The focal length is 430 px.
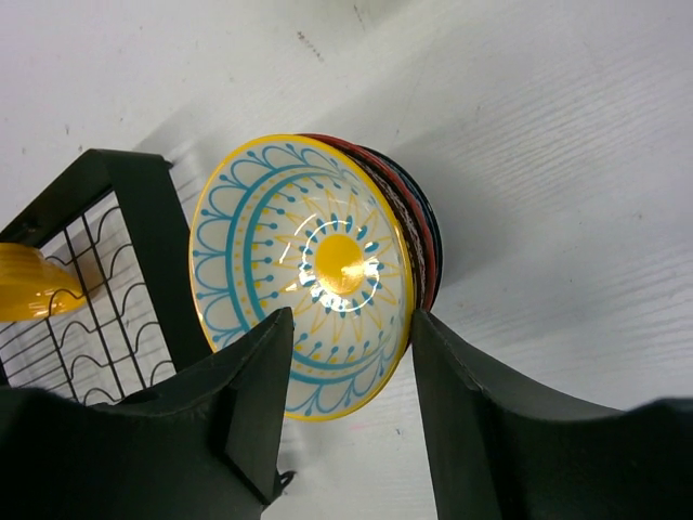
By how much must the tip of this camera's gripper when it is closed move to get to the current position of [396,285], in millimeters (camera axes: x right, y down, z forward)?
(21, -9, 48)

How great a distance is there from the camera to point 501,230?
0.775 ft

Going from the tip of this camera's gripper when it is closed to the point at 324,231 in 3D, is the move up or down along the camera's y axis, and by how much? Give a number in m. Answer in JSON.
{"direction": "up", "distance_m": 0.036}

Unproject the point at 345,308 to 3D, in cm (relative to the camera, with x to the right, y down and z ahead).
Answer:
(-0.5, 2.1, 21.7)

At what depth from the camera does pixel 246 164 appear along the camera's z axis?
0.602 feet

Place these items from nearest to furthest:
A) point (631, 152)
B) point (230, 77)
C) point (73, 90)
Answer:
point (631, 152)
point (230, 77)
point (73, 90)

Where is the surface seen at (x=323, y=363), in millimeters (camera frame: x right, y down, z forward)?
(-16, 47, 209)

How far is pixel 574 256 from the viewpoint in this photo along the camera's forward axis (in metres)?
0.221

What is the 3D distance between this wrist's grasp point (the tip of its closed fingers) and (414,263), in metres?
0.030

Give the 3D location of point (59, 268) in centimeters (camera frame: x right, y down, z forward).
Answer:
(-27.8, 0.1, 39.5)

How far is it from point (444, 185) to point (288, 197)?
0.306 feet

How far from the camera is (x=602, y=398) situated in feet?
0.737

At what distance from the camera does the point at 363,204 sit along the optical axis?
0.198 metres

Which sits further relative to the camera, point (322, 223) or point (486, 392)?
point (322, 223)

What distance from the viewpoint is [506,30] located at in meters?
0.220

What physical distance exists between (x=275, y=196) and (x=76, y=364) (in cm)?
37.2

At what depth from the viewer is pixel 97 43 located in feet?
1.235

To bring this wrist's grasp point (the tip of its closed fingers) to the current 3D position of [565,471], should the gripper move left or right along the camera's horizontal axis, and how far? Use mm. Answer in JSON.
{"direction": "right", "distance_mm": 25}

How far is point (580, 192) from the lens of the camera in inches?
8.47

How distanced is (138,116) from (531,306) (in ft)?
1.140

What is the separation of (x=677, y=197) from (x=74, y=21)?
491mm

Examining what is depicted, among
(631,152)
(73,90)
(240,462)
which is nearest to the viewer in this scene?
(240,462)

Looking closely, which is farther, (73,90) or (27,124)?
(27,124)

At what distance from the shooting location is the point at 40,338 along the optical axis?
496mm

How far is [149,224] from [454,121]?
213 millimetres

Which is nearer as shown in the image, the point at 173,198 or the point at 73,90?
the point at 173,198

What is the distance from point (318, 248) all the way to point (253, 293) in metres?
0.042
